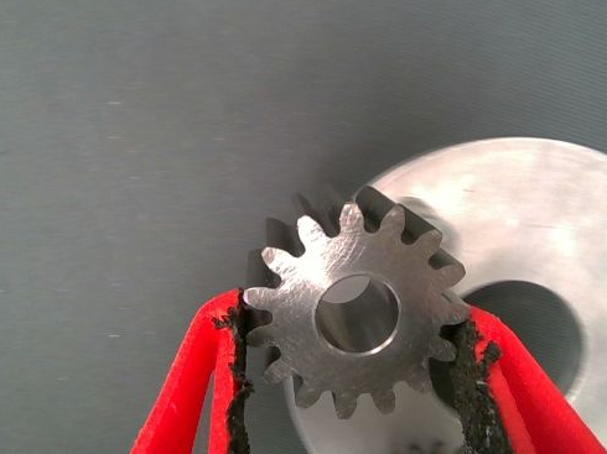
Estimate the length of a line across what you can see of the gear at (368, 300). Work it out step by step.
True size ≈ 3.6 cm
Endpoints: (254, 315), (450, 290)
Apparent size = √((450 − 254)² + (315 − 290)²) = 198 px
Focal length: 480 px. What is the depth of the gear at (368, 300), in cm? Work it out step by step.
Distance = focal length × true size ÷ apparent size = 480 × 3.6 ÷ 198 = 8.7 cm
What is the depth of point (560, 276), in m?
0.143
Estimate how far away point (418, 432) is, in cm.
15.0
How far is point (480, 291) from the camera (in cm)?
14.9
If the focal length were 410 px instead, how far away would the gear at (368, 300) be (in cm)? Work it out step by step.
Distance = focal length × true size ÷ apparent size = 410 × 3.6 ÷ 198 = 7.5 cm
